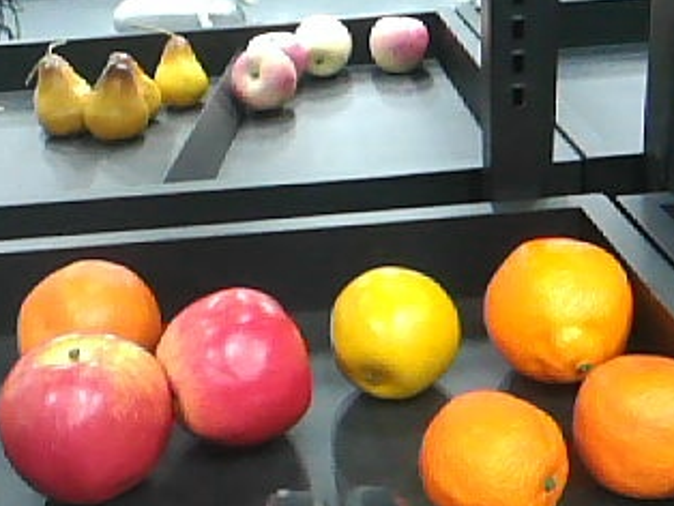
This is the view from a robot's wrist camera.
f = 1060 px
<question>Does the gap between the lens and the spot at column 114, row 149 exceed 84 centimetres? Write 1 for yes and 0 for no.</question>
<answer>1</answer>
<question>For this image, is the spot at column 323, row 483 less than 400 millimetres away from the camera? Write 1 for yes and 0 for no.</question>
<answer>0</answer>
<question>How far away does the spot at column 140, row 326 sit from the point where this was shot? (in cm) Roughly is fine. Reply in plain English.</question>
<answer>From the viewpoint of this photo, the spot at column 140, row 326 is 70 centimetres away.</answer>
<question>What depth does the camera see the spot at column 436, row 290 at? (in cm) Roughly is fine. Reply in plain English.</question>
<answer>The spot at column 436, row 290 has a depth from the camera of 68 centimetres.</answer>
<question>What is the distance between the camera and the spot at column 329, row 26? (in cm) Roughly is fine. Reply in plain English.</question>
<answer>In this image, the depth of the spot at column 329, row 26 is roughly 149 centimetres.</answer>
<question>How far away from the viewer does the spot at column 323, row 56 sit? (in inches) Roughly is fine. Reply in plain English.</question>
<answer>The distance between the lens and the spot at column 323, row 56 is 58 inches.</answer>
